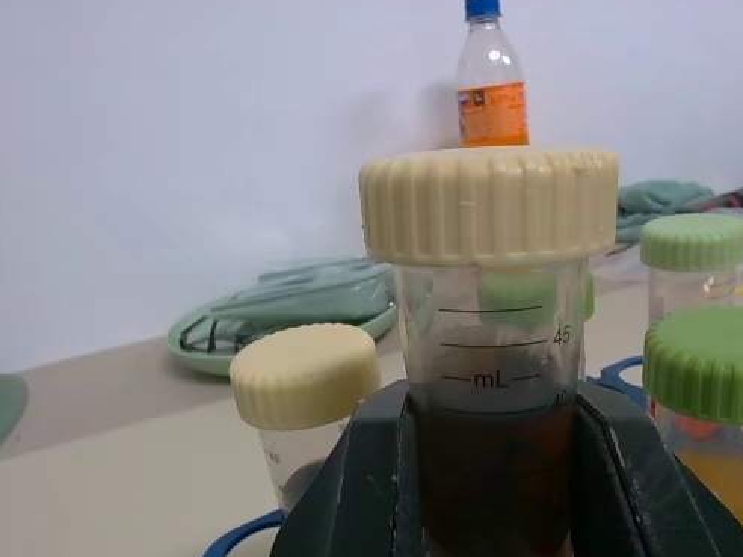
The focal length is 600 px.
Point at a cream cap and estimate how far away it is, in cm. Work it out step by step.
Location: (304, 376)
Edge pixels: (234, 394), (376, 359)
Apparent size = √((376 - 234)² + (394 - 359)²) = 146 px
True size ≈ 3.7 cm
Distance = focal length · true size / apparent size = 600 · 3.7 / 146 = 15.2 cm
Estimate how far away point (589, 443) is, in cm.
7.8
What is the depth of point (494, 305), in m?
0.076
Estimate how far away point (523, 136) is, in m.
0.539
